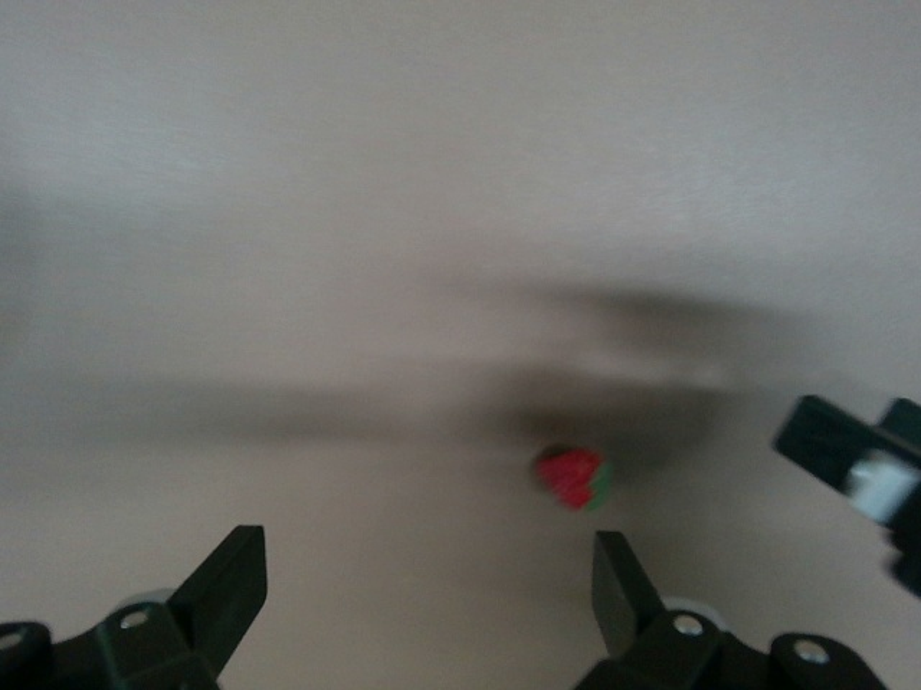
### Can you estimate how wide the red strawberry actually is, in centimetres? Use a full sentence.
Edge to edge, the red strawberry spans 2.9 cm.

